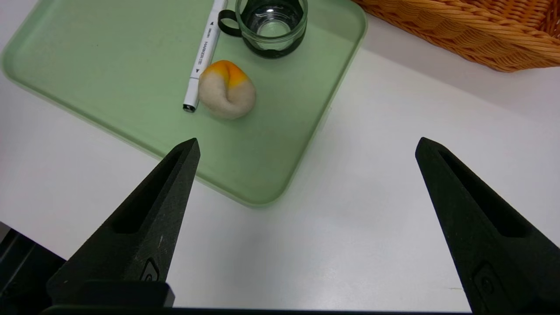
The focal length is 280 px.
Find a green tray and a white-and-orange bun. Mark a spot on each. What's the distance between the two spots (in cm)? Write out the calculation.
Green tray: pixel (99, 54), depth ≈ 34.6 cm
White-and-orange bun: pixel (226, 88), depth ≈ 29.0 cm
Difference in the image plane ≈ 17.6 cm
Depth difference = 34.6 - 29.0 = 5.6 cm
Total distance = √(difference in the image plane² + depth difference²) = √(17.6² + 5.6²) = 18.5 cm
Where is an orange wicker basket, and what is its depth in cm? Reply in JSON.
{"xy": [500, 32], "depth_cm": 24.4}
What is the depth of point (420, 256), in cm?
29.4
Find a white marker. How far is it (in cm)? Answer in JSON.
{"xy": [208, 40], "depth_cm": 33.1}
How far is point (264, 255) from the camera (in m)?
0.299
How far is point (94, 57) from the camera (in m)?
0.345
